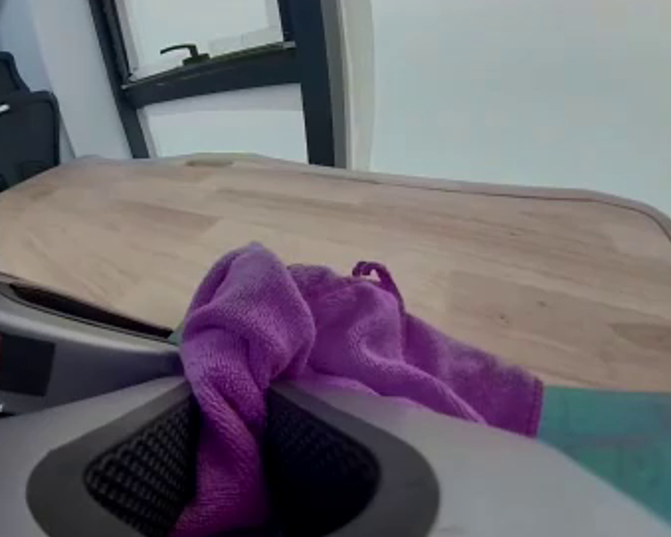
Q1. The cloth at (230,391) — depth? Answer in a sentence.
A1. I'd estimate 3.4 in.

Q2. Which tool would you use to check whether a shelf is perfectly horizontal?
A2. A spirit level

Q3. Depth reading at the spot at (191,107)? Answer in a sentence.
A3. The spot at (191,107) sits about 33.2 in away.

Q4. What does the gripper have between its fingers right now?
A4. The gripper is holding a purple cloth.

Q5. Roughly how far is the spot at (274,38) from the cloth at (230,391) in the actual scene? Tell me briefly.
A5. Straight line: 32.8 in.

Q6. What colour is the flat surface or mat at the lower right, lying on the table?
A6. It is teal green.

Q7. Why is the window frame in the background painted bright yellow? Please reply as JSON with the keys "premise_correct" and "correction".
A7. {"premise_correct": false, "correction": "The window frame is dark grey or black, not bright yellow."}

